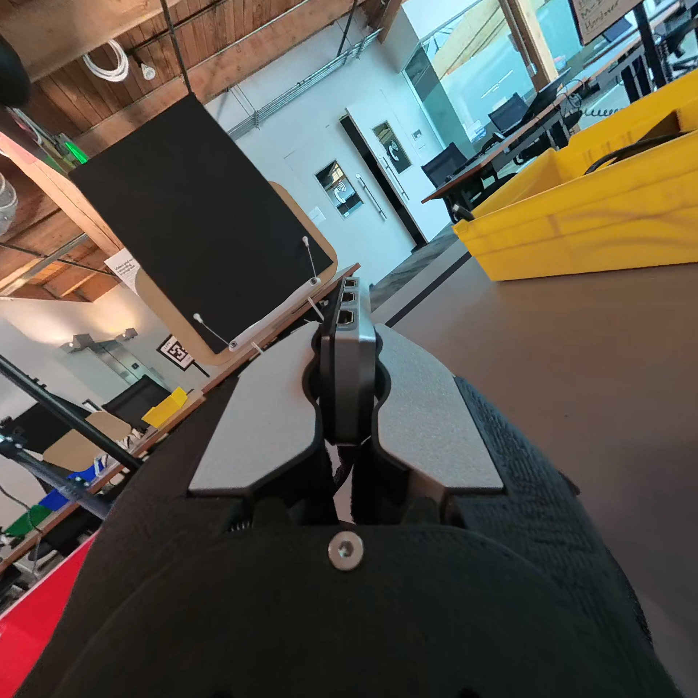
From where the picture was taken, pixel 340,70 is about 4.5 meters away.
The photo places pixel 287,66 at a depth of 4.2 meters.
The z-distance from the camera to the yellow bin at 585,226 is 0.3 meters.
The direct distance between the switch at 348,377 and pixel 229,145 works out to 0.7 meters.
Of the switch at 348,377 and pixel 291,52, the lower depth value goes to the switch at 348,377.
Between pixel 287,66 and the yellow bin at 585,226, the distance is 5.6 meters.
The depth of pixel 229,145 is 0.6 meters.
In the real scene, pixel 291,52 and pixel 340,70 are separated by 0.8 meters, point to point.
